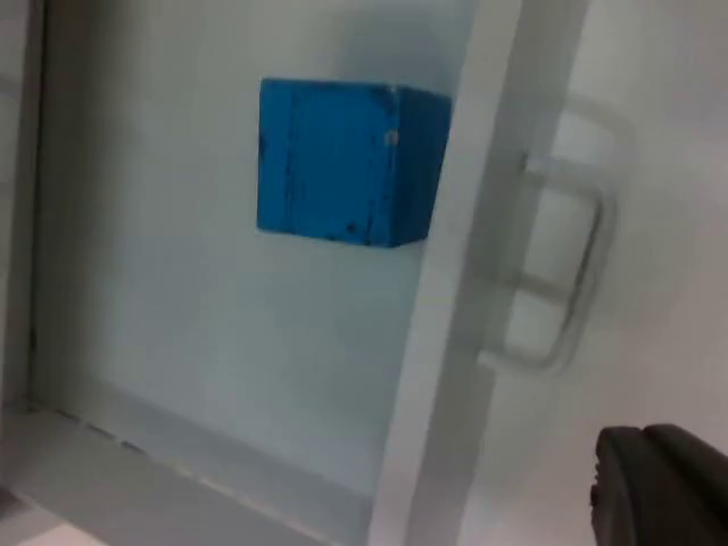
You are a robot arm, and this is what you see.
**What's the distance to the handle at (593, 264) from the camera position in inches? Return JSON.**
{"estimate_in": 9.1}

**Can you tell how much farther the camera is from the spot at (534, 242) than from the spot at (396, 123) in inches? Return JSON.**
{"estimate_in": 1.4}

**What is the depth value of the spot at (390, 206) in inches? Return JSON.**
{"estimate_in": 8.4}

**Report the depth value at the blue block at (347, 158). Measure in inches. Return JSON.**
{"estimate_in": 8.6}

